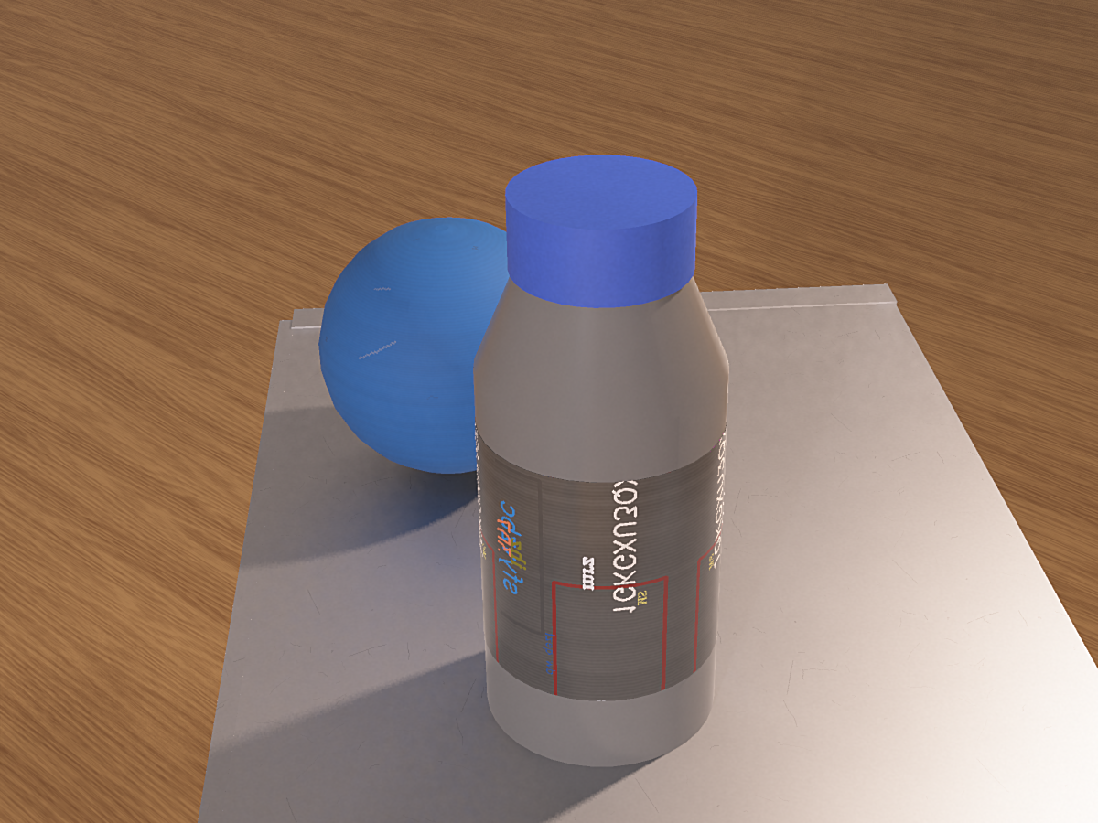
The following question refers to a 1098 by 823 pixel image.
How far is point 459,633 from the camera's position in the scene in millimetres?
324

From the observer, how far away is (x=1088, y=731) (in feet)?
0.973

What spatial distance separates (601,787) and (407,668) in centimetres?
4.9

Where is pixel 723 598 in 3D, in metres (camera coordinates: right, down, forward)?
(0.035, 0.038, 0.332)

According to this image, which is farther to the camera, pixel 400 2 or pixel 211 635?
pixel 400 2

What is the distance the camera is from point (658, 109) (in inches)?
82.29

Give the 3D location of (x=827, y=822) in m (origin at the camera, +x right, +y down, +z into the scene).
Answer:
(0.047, 0.069, 0.278)

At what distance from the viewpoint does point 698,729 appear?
0.978 ft

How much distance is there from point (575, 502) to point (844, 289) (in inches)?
8.23

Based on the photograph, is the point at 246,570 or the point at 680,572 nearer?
the point at 680,572

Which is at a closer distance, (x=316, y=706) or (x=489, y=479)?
(x=489, y=479)

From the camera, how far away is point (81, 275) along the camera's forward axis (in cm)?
169.1

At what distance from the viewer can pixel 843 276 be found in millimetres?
1663

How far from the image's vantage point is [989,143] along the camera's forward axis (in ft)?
6.474

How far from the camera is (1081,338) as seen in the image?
5.057 feet

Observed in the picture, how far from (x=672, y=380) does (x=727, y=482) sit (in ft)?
0.380

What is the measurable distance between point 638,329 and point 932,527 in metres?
0.126

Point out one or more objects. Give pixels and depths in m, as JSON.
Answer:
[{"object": "bottle", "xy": [600, 465], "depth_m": 0.259}]
